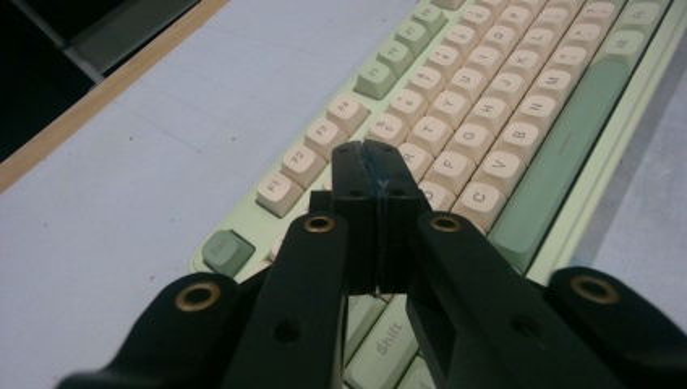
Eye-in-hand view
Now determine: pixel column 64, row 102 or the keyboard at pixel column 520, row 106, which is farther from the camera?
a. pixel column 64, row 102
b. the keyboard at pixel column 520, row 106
a
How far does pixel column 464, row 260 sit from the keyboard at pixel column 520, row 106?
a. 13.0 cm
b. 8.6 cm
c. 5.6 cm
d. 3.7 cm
a
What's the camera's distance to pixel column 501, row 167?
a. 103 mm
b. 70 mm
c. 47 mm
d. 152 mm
d
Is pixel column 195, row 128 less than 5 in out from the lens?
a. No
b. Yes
a
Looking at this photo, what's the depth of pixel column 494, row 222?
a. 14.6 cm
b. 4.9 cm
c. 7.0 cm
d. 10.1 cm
a
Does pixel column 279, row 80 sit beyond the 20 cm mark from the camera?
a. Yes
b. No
a
